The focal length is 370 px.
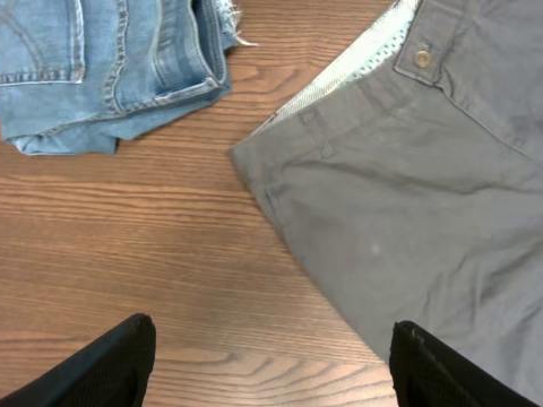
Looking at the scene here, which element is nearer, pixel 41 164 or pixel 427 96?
pixel 427 96

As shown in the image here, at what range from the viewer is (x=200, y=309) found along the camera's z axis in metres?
0.369

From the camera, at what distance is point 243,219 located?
14.31 inches

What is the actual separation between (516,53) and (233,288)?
0.350 meters

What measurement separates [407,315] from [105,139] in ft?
1.095

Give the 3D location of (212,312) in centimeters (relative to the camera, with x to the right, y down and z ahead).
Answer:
(-6.0, 10.9, 36.8)

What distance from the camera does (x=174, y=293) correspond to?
0.371 m

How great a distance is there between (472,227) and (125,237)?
341mm

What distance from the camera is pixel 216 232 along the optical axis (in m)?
0.366

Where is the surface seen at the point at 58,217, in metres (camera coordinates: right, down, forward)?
(-0.221, 0.015, 0.380)

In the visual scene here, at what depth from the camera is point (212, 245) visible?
0.367 metres

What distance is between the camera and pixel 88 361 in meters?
0.067

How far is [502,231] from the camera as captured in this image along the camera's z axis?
343 millimetres

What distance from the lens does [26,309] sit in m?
0.385

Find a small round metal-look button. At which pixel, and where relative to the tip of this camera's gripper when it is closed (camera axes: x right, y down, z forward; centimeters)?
(425, 57), offset (14.6, -17.3, 25.0)

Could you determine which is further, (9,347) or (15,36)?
(9,347)

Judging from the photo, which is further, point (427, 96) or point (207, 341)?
point (207, 341)

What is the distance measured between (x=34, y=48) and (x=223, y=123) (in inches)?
6.87
